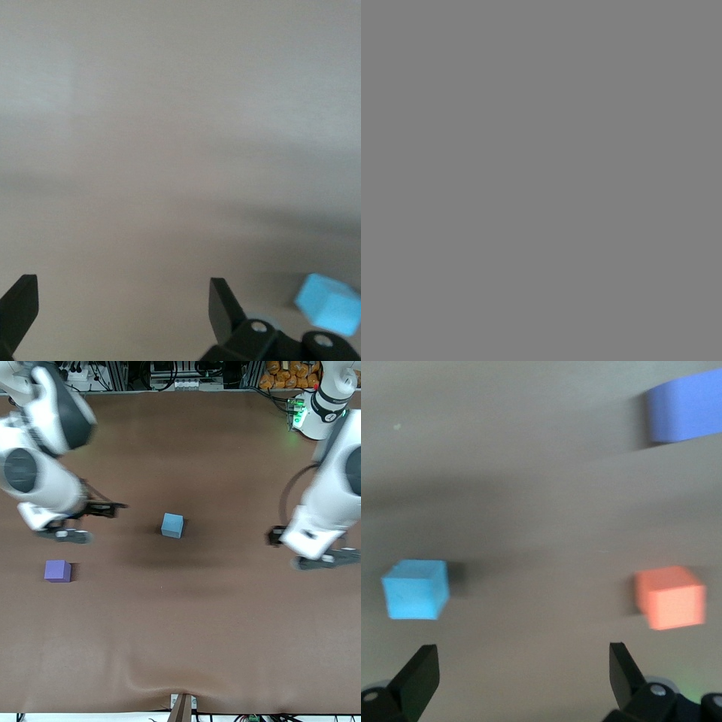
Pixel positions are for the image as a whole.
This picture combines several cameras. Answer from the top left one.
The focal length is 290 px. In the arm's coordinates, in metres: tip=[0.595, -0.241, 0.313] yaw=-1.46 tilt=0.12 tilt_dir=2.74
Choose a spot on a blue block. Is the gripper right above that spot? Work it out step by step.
Blue block: at (331, 304)
Spot straight below the gripper: (147, 185)
Error right in the image: about 0.280 m
Error up in the image: about -0.173 m
Image right, in the arm's axes = (cos(yaw), sin(yaw)) = (cos(-1.46), sin(-1.46)) = (0.111, -0.994)
Image up, in the arm's axes = (-sin(yaw), cos(yaw)) = (0.994, 0.111)
Move = error right * image right + error up * image up = 0.280 * (0.111, -0.994) + (-0.173) * (0.994, 0.111) = (-0.141, -0.298) m
New position = tip + move = (0.595, -0.241) + (-0.141, -0.298) = (0.454, -0.539) m
Distance to move = sqrt((-0.141)^2 + (-0.298)^2) = 0.330 m
Lined up (within 0.02 m)? 0.330 >= 0.02, so no
